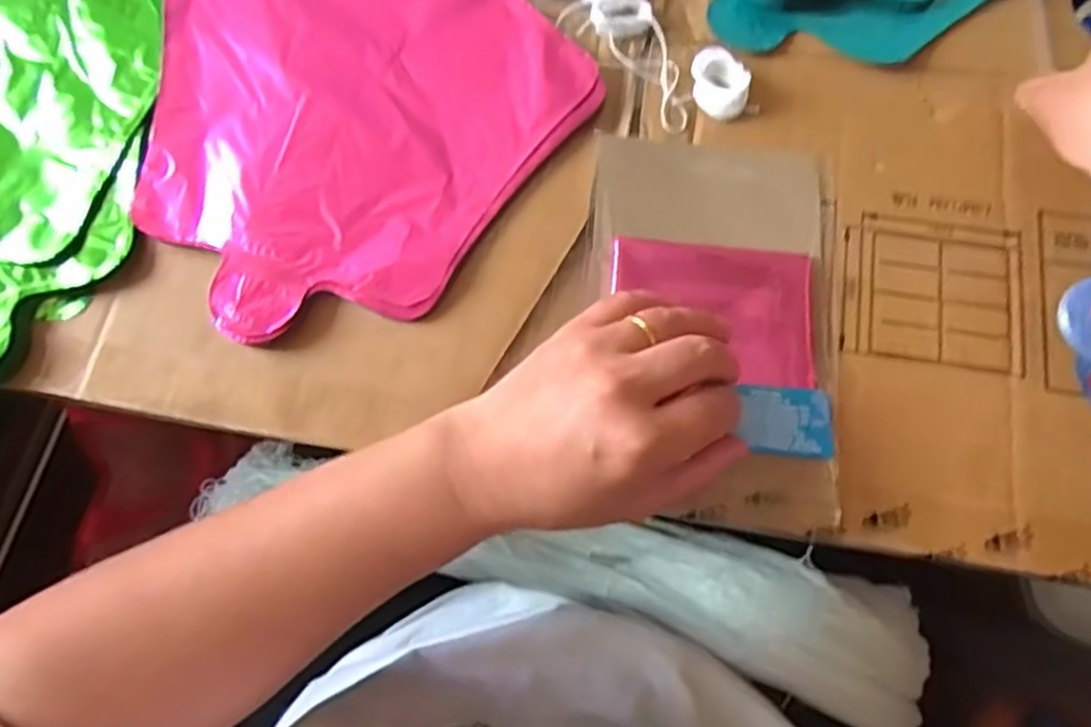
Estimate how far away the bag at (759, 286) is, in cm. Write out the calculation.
Opposite edges: (702, 148), (724, 524)
Real size ≈ 18.1 cm
Apparent size = √((724 − 702)² + (524 − 148)²) = 377 px
Focal length ≈ 710 px
Depth = focal length × real size / apparent size = 710 × 18.1 / 377 = 34.1 cm
